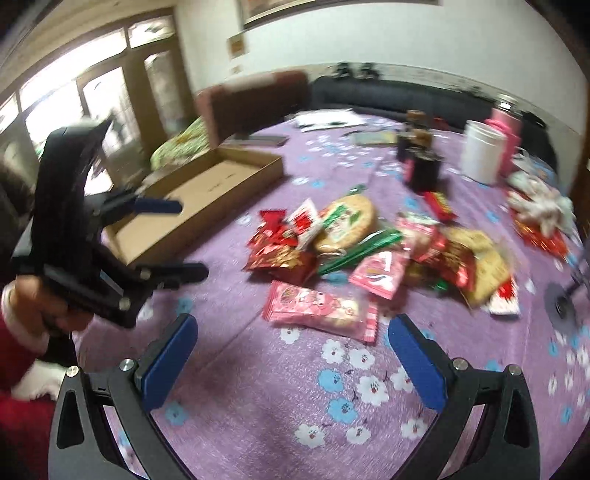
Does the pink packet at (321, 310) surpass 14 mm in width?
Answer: Yep
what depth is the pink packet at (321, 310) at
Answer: 177 mm
